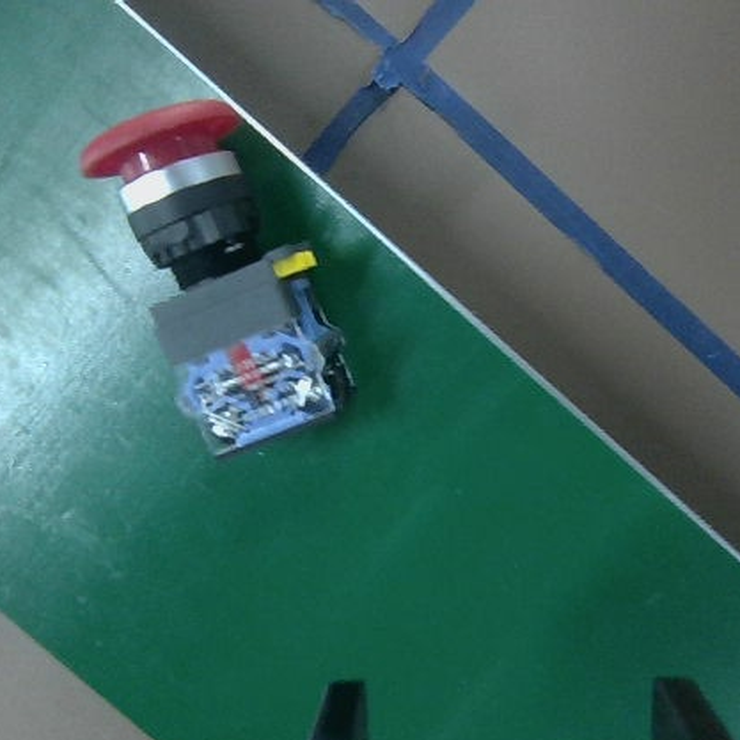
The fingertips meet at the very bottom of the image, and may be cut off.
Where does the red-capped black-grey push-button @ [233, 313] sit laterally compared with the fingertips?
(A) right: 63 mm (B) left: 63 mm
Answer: (B)
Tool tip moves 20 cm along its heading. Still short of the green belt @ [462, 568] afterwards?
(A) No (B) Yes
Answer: (A)
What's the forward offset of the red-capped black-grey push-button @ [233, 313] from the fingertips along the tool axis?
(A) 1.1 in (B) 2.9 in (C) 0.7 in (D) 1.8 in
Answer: (D)
